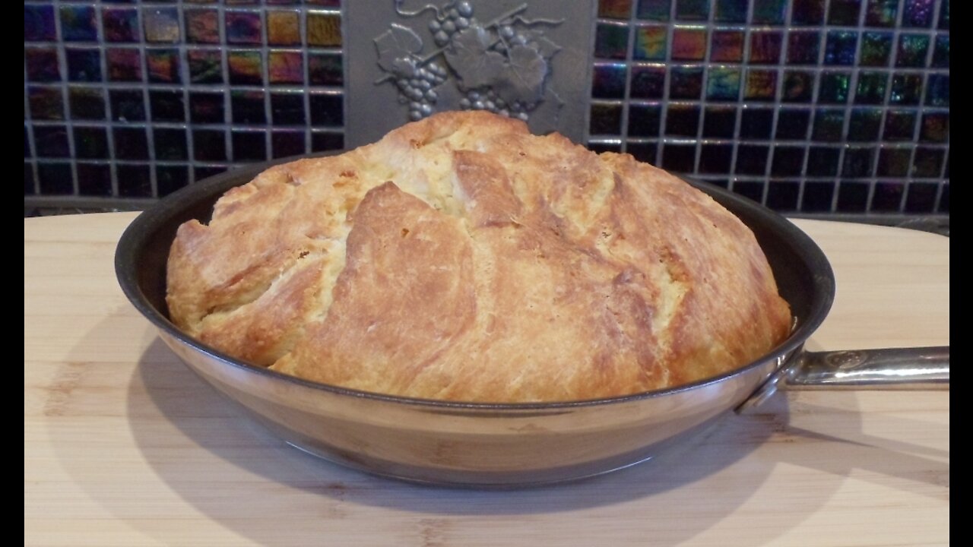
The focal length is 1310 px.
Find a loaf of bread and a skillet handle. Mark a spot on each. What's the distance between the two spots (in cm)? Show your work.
Loaf of bread: pixel (479, 267), depth ≈ 52.7 cm
Skillet handle: pixel (859, 371), depth ≈ 54.4 cm
Offset in the image plane ≈ 16.3 cm
Depth offset = 54.4 - 52.7 = 1.7 cm
Total distance = sqrt(offset in the image plane^2 + depth offset^2) = sqrt(16.3^2 + 1.7^2) = 16.4 cm
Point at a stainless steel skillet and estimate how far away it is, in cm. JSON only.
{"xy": [518, 426], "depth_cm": 47.2}
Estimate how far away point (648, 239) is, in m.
0.56
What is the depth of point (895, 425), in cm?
58.6
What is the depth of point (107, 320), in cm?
65.5
